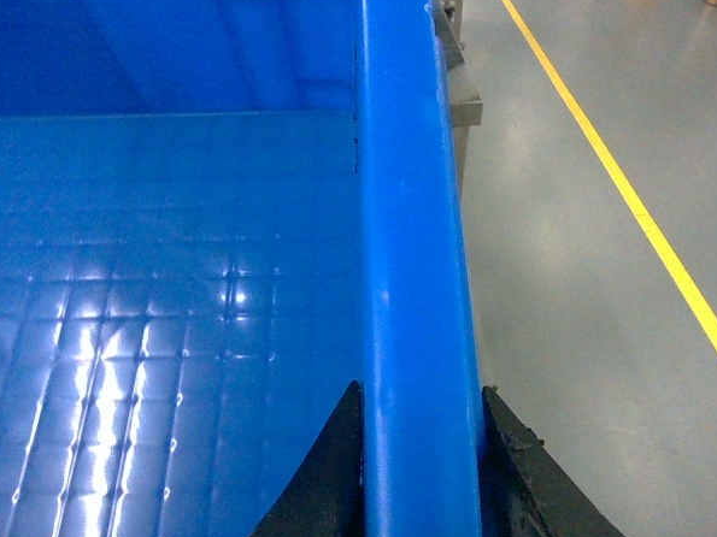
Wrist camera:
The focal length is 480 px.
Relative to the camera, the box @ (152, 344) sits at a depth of 0.24 meters.
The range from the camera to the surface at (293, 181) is 0.25 meters.
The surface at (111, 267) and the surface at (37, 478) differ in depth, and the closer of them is the surface at (37, 478).
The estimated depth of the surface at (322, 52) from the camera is 0.23 meters.
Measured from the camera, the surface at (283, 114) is 0.26 meters away.
